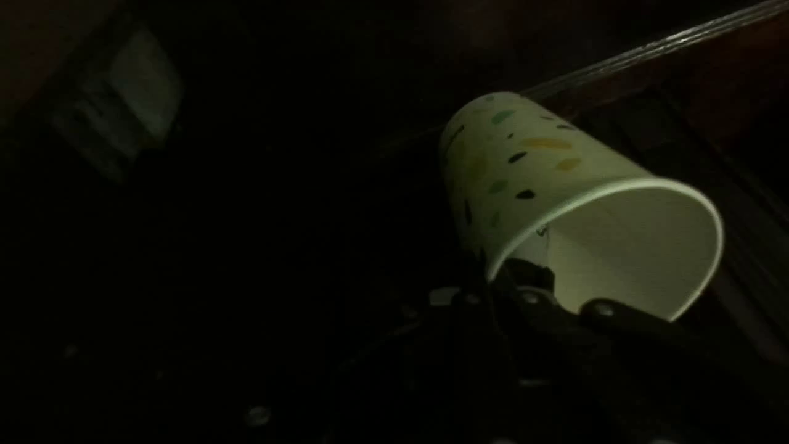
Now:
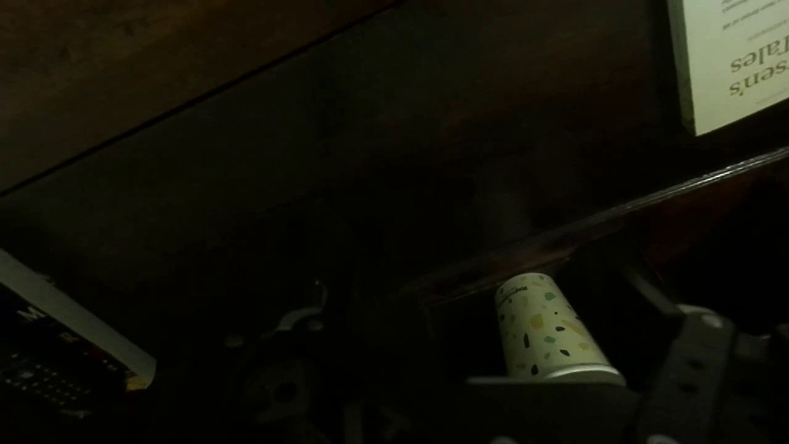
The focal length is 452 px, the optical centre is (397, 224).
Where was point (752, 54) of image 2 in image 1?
out of view
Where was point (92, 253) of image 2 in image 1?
out of view
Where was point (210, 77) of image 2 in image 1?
out of view
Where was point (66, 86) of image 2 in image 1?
out of view
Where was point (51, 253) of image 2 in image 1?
out of view
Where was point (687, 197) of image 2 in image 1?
[758, 32]
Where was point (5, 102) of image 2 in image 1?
out of view
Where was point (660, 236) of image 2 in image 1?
[702, 105]
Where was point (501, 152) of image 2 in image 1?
out of view
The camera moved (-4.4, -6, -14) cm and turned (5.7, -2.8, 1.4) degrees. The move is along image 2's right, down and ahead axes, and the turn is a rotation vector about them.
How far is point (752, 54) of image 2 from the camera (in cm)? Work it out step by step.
In image 1: out of view, so can't triangulate
Depth by eye: about 28.1 cm
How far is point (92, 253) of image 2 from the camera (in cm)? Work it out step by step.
In image 1: out of view, so can't triangulate
Depth by eye: about 36.6 cm
